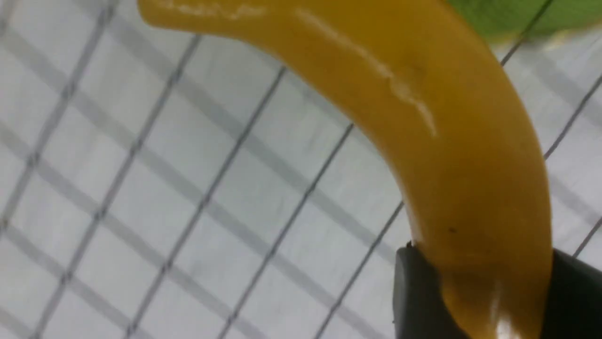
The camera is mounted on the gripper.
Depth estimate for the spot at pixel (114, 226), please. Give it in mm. 261
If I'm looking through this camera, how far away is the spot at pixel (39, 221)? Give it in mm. 263
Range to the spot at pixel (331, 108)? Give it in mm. 246
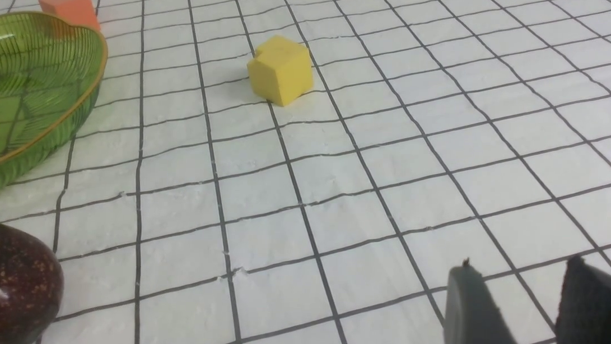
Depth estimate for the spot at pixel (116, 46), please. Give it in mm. 490
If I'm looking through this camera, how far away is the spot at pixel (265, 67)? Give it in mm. 379
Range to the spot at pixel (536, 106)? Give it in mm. 368
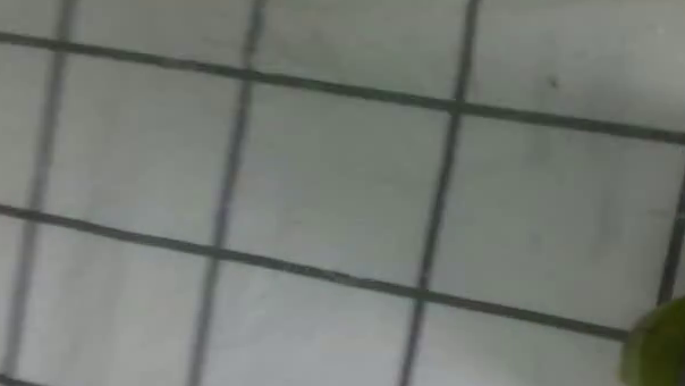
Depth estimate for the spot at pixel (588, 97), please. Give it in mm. 219
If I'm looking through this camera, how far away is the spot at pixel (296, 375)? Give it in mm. 239
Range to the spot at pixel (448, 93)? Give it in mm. 229
